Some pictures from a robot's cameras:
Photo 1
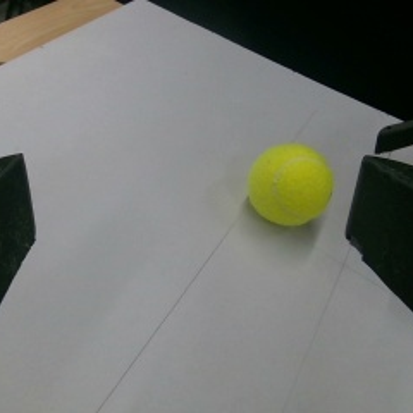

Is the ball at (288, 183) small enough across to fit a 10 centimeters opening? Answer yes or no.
Yes.
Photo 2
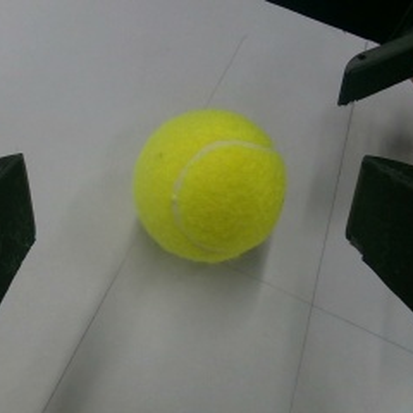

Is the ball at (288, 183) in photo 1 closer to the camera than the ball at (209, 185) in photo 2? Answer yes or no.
No.
